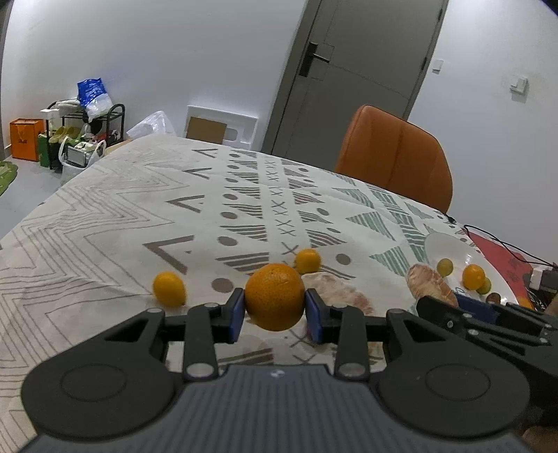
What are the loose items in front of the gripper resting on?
A pale table with dark patterns
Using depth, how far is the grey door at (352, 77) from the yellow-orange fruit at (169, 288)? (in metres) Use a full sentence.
The real-world distance between the grey door at (352, 77) and the yellow-orange fruit at (169, 288) is approximately 1.67 m.
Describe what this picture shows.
A black two-fingered gripper reaches over a patterned table with a round orange item near its fingers, in a room with a grey door and a brown chair.
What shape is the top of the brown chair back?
The top of the chair back is rounded.
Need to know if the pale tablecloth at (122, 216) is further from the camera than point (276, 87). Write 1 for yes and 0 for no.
0
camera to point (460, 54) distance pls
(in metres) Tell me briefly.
Point (460, 54) is at a depth of 0.96 m.
